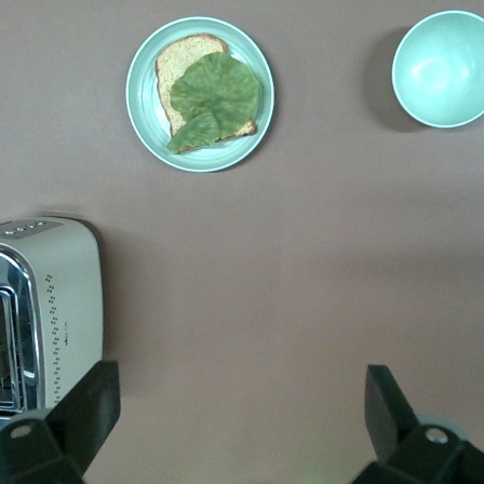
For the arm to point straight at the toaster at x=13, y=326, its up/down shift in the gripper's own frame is 8 centimetres down.
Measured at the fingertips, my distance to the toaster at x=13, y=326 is 42 centimetres.
